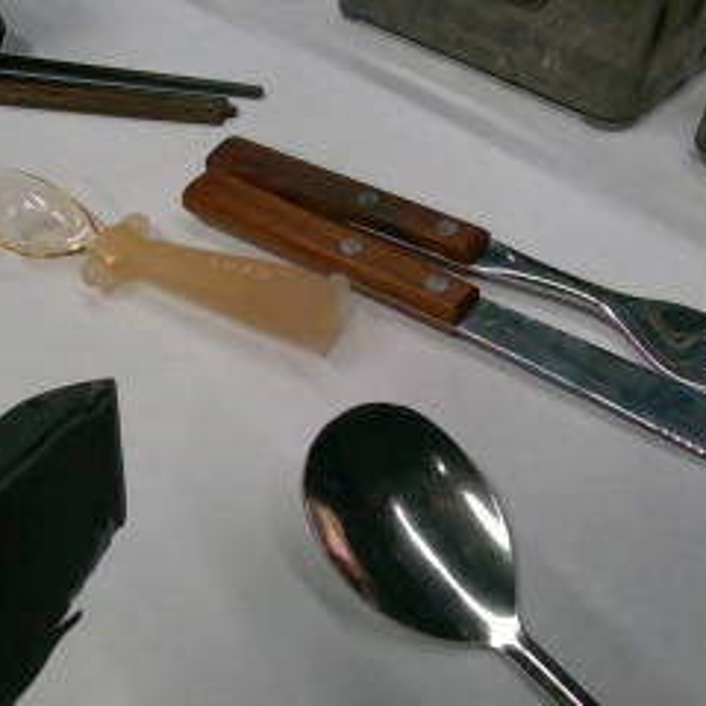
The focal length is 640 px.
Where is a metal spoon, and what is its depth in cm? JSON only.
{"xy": [401, 507], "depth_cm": 12.2}
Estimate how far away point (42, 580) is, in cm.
6.5
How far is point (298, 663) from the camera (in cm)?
12.0
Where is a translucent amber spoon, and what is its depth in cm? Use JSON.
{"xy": [25, 213], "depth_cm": 20.3}
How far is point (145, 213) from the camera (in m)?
0.21
